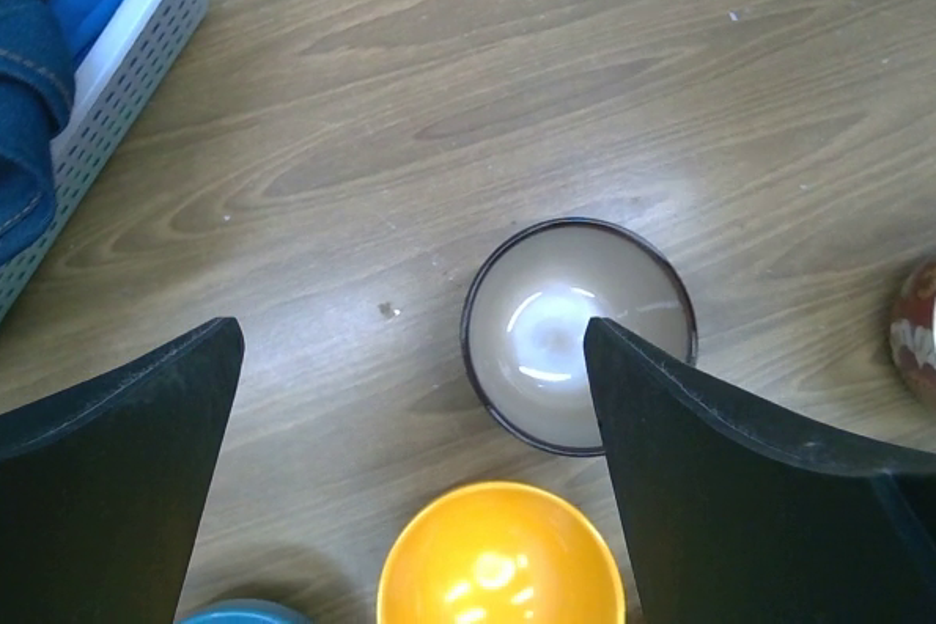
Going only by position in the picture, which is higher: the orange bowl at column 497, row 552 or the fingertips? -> The fingertips
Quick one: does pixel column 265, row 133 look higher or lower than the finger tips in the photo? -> Higher
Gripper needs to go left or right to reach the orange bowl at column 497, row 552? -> Right
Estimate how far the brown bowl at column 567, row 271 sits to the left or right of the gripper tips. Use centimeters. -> Right: 7.9 centimeters
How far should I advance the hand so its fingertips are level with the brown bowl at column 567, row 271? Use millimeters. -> 131 millimeters
